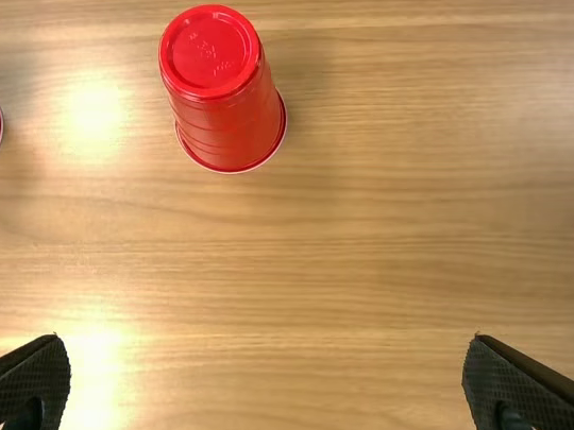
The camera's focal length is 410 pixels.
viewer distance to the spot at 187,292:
33.7 cm
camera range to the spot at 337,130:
36.0 cm
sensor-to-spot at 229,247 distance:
34.3 cm
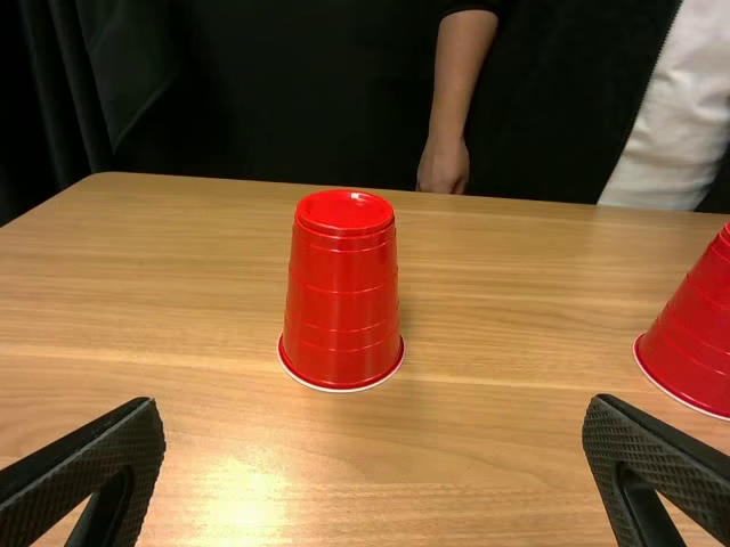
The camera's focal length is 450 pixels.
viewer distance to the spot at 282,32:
59.6 cm
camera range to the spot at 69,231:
46.5 cm
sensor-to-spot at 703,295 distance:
28.0 cm
